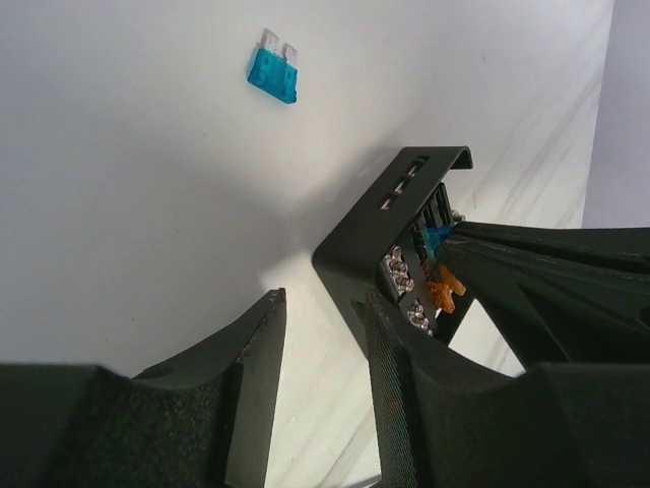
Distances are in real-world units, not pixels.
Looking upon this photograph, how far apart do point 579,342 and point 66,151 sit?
171mm

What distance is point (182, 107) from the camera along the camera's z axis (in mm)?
118

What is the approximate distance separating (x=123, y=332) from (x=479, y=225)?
0.142m

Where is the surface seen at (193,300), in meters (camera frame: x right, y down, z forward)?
(-0.044, 0.018, 0.132)

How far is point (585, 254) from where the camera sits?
13.8 cm

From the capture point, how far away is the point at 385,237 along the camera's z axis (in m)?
0.160

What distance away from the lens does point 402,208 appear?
6.62 inches

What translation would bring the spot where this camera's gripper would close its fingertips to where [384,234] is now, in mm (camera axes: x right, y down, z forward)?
(30, -23, 11)

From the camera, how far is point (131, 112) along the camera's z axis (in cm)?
10.8

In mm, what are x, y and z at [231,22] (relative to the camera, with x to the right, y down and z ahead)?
(-30, -70, 124)

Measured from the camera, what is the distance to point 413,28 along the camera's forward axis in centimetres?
19.3

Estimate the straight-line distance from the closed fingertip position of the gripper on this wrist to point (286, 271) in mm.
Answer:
16

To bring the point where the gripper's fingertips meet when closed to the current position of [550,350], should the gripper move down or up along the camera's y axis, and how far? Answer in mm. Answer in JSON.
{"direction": "down", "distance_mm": 22}

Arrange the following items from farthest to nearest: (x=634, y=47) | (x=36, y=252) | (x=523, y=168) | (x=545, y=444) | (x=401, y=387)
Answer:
(x=634, y=47) > (x=523, y=168) > (x=36, y=252) > (x=401, y=387) > (x=545, y=444)

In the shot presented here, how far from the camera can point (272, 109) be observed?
0.465ft

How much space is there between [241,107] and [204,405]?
103 millimetres

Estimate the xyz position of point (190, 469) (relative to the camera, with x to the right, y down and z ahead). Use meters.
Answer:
(-0.020, 0.034, 0.059)

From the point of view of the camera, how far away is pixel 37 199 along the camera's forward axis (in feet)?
0.316

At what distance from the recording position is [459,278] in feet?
0.561

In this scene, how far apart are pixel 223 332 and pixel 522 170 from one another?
1.047ft

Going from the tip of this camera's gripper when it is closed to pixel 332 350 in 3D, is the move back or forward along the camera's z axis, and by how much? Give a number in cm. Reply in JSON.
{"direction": "forward", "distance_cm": 4.2}

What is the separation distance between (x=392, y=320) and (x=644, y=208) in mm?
569

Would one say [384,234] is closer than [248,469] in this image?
No

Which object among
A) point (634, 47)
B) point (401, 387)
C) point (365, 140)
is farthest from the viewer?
point (634, 47)

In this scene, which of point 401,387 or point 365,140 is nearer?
point 401,387

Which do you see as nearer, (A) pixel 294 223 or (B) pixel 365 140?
(A) pixel 294 223

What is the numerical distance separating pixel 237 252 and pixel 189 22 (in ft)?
0.240
